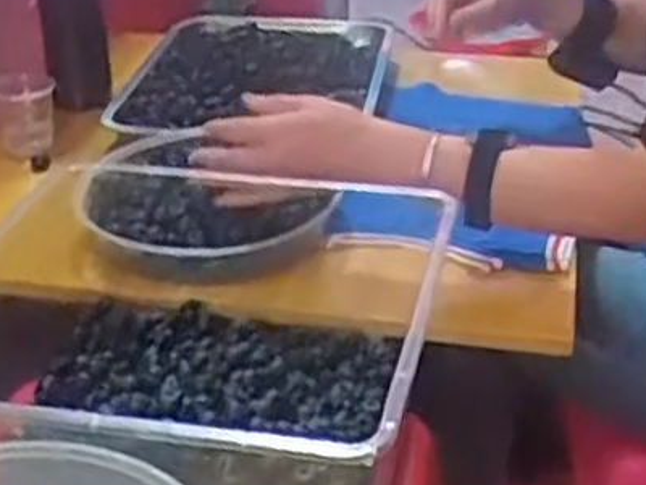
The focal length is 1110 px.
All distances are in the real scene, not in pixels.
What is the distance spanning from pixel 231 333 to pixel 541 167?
0.259m

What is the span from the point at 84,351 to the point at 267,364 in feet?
0.439

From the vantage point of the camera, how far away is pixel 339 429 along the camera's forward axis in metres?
0.721

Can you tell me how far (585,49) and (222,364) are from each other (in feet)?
1.913

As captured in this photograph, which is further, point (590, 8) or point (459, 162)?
point (590, 8)

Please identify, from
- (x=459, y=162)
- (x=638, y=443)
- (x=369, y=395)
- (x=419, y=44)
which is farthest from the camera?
(x=419, y=44)

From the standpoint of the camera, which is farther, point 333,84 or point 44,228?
point 333,84

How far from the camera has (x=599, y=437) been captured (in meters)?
0.971

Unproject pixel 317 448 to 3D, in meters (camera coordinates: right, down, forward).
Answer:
(-0.003, 0.098, 0.537)

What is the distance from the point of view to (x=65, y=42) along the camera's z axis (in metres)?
1.173

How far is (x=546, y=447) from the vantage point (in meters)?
0.980

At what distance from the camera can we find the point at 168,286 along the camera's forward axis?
880 mm

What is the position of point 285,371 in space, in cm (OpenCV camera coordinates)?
(-2.6, 8.8, 76.5)

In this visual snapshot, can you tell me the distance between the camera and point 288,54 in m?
1.179

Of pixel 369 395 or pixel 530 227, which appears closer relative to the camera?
pixel 369 395

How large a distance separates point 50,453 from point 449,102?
74.1 centimetres

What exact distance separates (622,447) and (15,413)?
58.6cm

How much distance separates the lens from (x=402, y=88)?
1.208m

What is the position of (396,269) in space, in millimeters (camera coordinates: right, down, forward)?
(59, 21, 890)

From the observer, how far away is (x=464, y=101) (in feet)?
3.986

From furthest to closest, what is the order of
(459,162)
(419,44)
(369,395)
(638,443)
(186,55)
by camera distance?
(419,44) → (186,55) → (638,443) → (459,162) → (369,395)

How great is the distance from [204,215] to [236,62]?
360 mm

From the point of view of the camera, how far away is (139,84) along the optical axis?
3.653 ft
